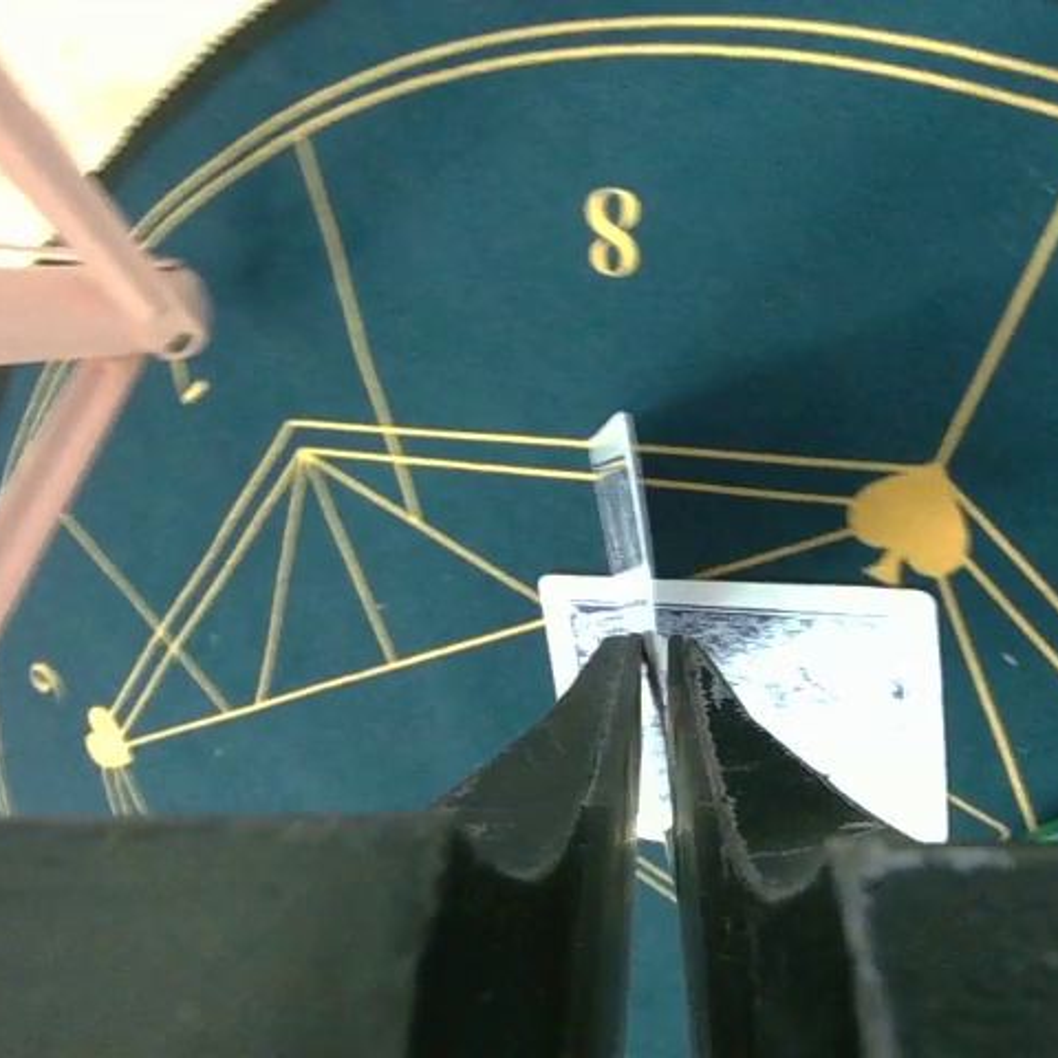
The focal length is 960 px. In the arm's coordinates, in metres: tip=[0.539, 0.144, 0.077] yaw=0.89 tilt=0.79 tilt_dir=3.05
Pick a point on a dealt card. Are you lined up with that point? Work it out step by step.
Dealt card: at (825, 651)
Where the gripper would land if lowered straight down: (774, 631)
Gap right in the picture ~ 0.011 m
Gap up in the picture ~ -0.003 m
Picture right, in the arm's axes = (cos(yaw), sin(yaw)) = (cos(0.89), sin(0.89)) = (0.629, 0.777)
Picture up, in the arm's axes = (-sin(yaw), cos(yaw)) = (-0.777, 0.629)
Move = gap right * picture right + gap up * picture up = 0.011 * (0.629, 0.777) + (-0.003) * (-0.777, 0.629) = (0.009, 0.007) m
Target = tip + move = (0.539, 0.144) + (0.009, 0.007) = (0.548, 0.151) m
Length of the move = sqrt(0.009**2 + 0.007**2) = 0.011 m
Lined up (within 0.02 m)? 0.011 < 0.02, so yes
